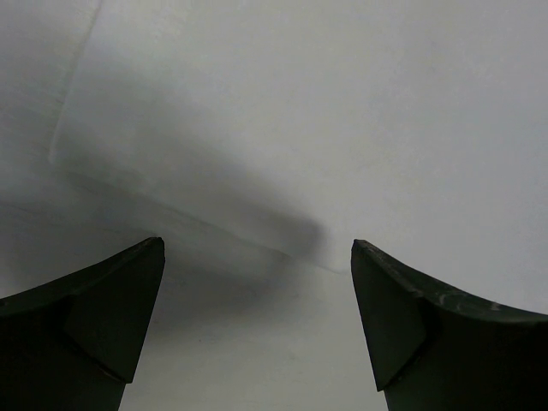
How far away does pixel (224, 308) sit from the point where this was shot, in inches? 7.0
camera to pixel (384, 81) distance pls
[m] 0.154
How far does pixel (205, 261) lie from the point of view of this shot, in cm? 16.4
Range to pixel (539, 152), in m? 0.200
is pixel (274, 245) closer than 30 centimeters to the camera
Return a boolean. true
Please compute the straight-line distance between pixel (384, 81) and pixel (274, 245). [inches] 3.7
